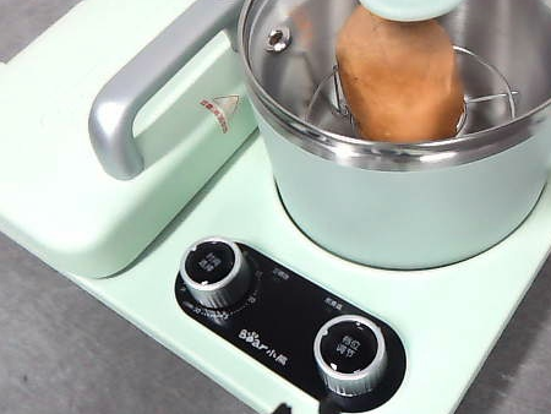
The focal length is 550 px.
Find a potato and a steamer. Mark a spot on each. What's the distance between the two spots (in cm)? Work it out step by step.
Potato: at (398, 76), depth ≈ 24.3 cm
Steamer: at (415, 206), depth ≈ 24.1 cm
Gap across the image ≈ 5.8 cm
Depth gap = 24.3 - 24.1 = 0.2 cm
Straight-line distance = √(gap across the image² + depth gap²) = √(5.8² + 0.2²) = 5.8 cm
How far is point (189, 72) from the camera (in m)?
0.32
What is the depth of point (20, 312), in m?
0.38
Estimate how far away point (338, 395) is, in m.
0.26
